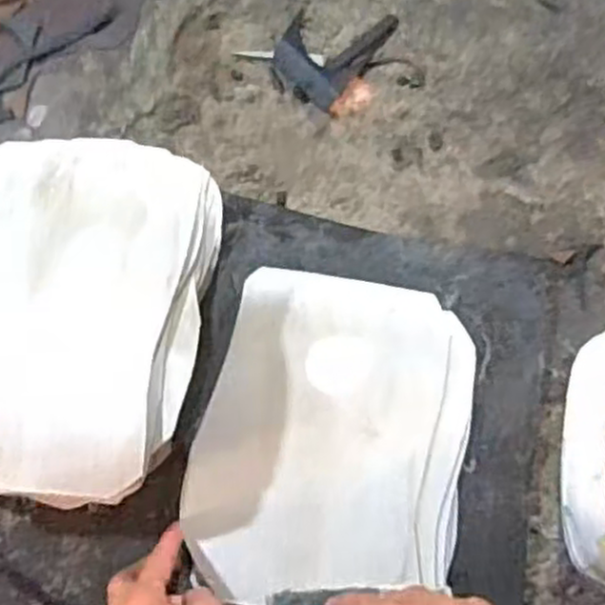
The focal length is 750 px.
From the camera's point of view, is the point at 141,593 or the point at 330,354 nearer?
the point at 141,593

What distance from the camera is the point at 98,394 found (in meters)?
0.511

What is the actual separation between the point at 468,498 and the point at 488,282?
0.594ft

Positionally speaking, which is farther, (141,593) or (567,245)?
(567,245)

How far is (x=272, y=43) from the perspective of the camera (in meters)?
0.757

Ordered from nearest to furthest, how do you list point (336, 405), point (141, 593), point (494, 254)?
point (141, 593), point (336, 405), point (494, 254)

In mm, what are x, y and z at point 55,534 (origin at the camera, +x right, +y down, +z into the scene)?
(-185, 171, 579)

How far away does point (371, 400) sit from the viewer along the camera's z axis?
24.42 inches

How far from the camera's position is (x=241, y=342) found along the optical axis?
0.625 metres

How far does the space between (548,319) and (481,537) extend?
0.192 m

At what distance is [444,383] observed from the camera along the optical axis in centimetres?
62.8

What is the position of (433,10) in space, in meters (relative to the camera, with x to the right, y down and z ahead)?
(0.139, -0.308, 0.771)

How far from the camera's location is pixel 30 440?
503 millimetres

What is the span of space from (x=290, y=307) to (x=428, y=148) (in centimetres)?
22.0

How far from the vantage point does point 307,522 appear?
58.9 cm

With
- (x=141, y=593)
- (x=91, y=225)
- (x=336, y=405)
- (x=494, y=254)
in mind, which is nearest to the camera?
(x=141, y=593)

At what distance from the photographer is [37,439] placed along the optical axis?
503mm

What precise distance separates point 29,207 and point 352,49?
37.4 centimetres

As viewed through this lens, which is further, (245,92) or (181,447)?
(245,92)

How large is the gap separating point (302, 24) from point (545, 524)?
1.711 ft

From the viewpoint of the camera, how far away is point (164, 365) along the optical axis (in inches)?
20.96

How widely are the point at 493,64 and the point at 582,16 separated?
0.127 meters

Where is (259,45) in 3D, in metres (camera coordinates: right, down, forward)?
(-0.044, -0.266, 0.753)
